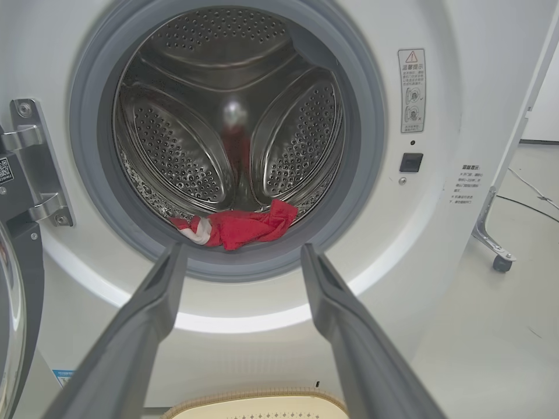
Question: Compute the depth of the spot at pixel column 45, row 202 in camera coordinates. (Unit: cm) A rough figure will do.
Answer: Approximately 25 cm.

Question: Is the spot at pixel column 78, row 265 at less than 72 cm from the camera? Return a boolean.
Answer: True

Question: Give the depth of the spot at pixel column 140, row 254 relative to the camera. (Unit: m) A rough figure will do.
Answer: Depth: 0.33 m.

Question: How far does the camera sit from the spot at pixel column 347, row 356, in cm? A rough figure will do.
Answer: About 7 cm.

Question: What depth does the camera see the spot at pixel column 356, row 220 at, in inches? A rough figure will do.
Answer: I'd say 13 in.

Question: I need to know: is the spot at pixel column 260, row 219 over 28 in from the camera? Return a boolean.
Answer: False

